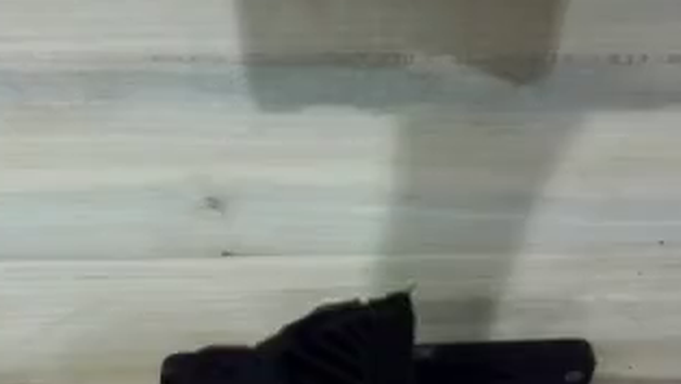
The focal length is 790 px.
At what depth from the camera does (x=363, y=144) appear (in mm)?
287

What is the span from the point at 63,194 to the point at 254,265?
0.251ft

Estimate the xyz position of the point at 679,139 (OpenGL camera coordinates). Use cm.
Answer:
(12.6, 2.0, -28.6)

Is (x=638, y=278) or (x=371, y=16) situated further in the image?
(x=638, y=278)

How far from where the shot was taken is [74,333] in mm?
353

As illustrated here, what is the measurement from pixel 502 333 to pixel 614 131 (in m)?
0.12

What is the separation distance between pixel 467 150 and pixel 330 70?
5.9cm

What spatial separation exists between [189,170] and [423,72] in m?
0.09

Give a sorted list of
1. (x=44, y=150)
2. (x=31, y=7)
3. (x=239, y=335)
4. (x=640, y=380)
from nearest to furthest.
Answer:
1. (x=31, y=7)
2. (x=44, y=150)
3. (x=239, y=335)
4. (x=640, y=380)

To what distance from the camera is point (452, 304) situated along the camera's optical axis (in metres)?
0.34

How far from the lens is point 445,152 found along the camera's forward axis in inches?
11.42

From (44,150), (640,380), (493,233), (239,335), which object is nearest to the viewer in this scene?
(44,150)

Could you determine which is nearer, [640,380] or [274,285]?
[274,285]

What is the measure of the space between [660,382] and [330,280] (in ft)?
0.60

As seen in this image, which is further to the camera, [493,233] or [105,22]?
[493,233]

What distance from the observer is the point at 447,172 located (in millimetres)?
296

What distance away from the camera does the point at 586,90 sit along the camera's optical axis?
10.73 inches

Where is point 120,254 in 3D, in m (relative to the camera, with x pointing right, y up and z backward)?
(-0.087, -0.026, -0.323)

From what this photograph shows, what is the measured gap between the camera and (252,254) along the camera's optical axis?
323 mm

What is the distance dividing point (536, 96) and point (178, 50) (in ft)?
0.40

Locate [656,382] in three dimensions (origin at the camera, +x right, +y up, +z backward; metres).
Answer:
(0.161, -0.097, -0.384)

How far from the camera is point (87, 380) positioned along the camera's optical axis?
1.230 ft

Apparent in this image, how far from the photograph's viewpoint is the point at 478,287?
1.105 feet
